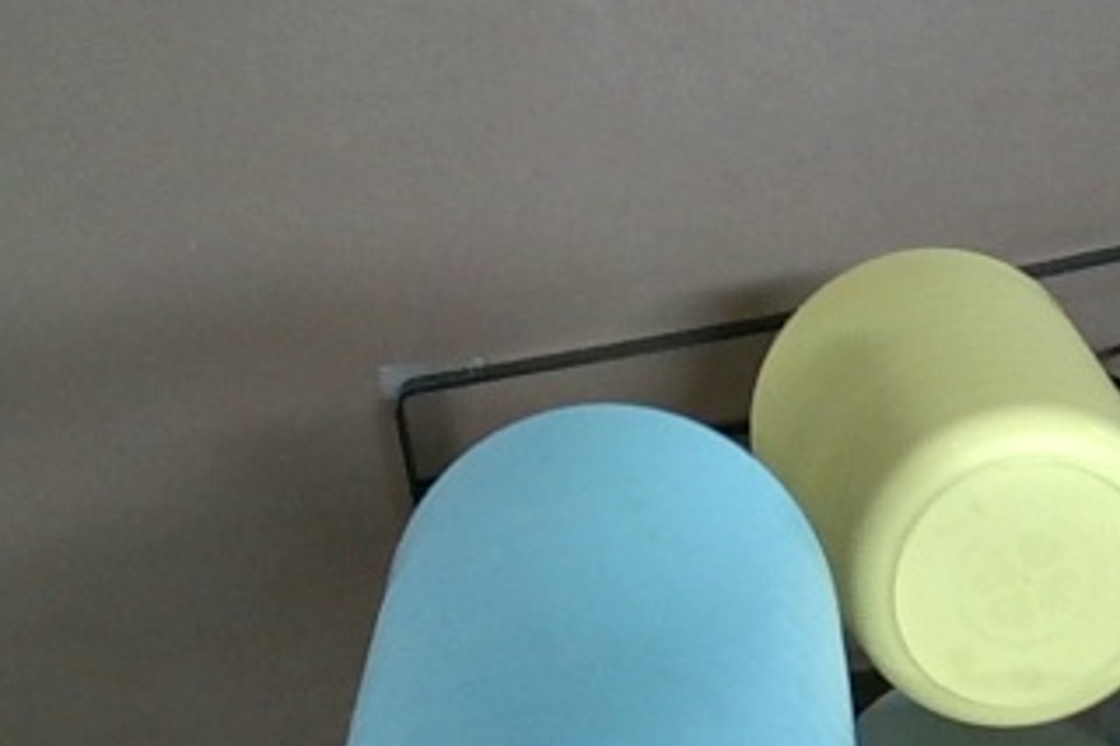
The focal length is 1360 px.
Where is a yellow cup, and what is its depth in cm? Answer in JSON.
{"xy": [988, 495], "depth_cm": 21.5}
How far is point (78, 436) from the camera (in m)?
0.35
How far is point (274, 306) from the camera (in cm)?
34.8
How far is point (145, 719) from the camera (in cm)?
36.6
